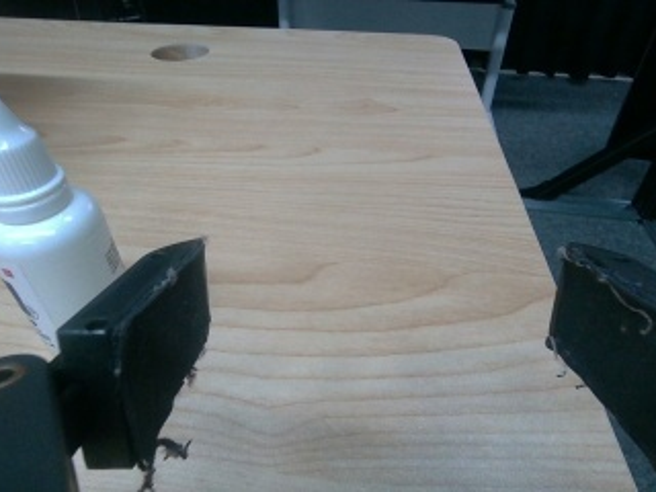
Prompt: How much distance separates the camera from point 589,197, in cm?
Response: I'd estimate 126.5 cm.

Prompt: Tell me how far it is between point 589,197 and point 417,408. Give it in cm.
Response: It comes to 135.6 cm.

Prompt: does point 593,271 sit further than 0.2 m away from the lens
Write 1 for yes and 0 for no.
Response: 0

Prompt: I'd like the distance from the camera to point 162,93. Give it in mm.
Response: Roughly 324 mm.

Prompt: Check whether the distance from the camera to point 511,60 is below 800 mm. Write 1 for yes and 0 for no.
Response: 0

